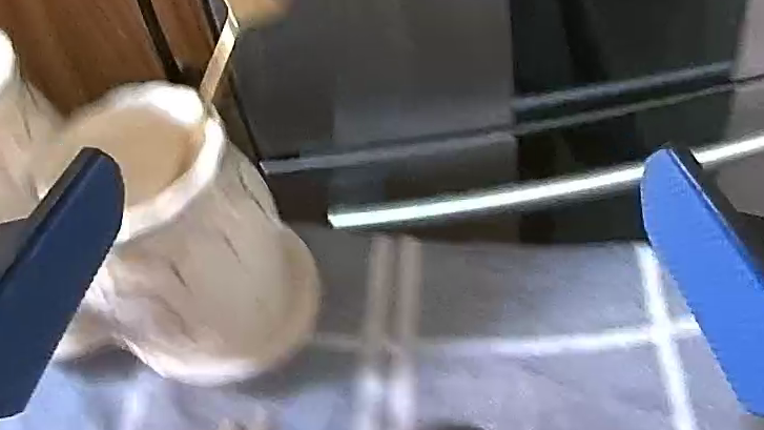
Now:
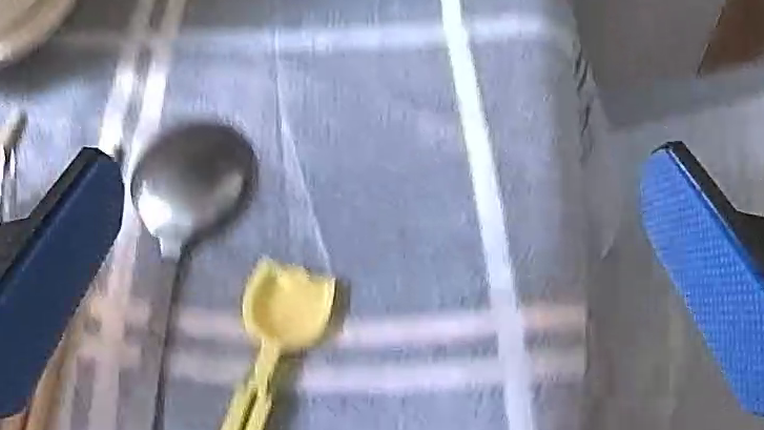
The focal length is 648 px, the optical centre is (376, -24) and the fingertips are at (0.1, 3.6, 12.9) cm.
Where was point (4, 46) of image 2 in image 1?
[254, 360]
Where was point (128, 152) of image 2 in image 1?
out of view
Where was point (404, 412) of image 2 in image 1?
out of view
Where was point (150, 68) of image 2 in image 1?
[394, 375]
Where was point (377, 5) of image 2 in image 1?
[594, 311]
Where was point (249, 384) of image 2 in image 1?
out of view
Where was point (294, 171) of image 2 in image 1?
out of view
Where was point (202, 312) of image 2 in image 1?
out of view
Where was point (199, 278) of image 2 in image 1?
out of view
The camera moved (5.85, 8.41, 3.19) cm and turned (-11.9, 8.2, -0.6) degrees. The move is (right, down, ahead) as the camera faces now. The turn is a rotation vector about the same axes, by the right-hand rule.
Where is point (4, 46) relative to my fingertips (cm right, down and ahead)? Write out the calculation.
Same point in image 1: (254, 360)
Lens distortion: too large to triangulate
Estimated depth ≈ 22.5 cm
Right of the camera ≈ -14.7 cm
Down from the camera ≈ 2.8 cm
Offset = (right, down, depth) - fingertips = (-14.7, 2.8, 22.5) - (0.1, 3.6, 12.9) = (-14.8, -0.8, 9.6) cm
Between the fingers? no
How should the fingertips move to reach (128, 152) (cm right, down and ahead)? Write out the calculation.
Same point in image 1: out of view, so can't triangulate
Estimated depth ≈ 21.3 cm
Right of the camera ≈ -8.8 cm
Down from the camera ≈ 6.3 cm
Offset = (right, down, depth) - fingertips = (-8.8, 6.3, 21.3) - (0.1, 3.6, 12.9) = (-8.9, 2.7, 8.4) cm
Between the fingers? no
